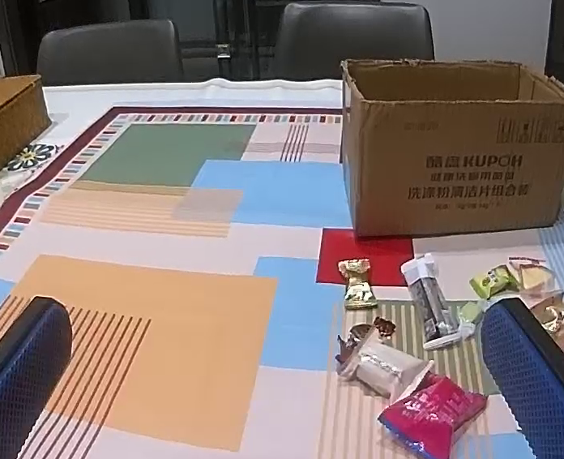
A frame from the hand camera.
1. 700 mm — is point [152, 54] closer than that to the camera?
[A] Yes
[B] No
B
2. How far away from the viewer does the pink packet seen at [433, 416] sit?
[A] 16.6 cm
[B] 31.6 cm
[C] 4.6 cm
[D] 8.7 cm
B
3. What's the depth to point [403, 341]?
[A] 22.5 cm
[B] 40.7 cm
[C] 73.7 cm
B
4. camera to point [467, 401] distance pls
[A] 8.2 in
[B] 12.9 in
B
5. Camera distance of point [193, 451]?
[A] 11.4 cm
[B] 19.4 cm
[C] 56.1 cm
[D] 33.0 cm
D
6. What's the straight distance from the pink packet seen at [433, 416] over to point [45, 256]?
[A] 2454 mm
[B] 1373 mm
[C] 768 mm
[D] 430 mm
D
